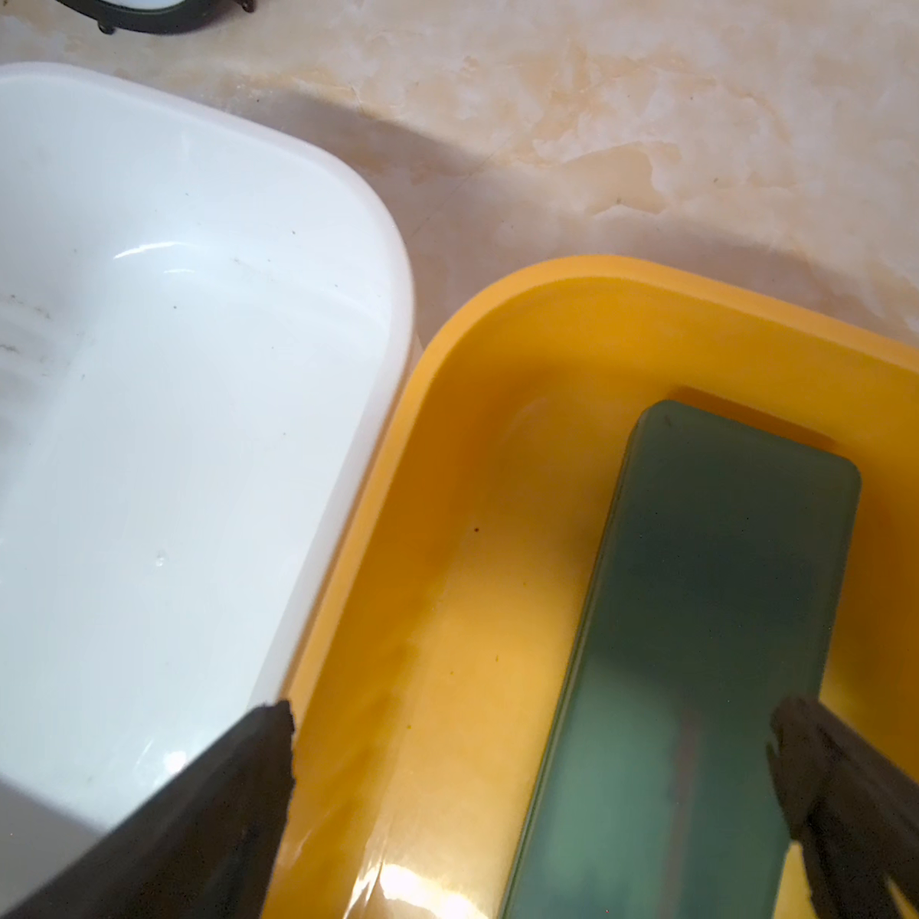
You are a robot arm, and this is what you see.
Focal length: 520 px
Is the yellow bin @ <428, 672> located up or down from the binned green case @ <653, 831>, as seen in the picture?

Up

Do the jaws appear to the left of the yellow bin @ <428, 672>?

Nope

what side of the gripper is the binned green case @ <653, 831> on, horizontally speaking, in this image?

Right

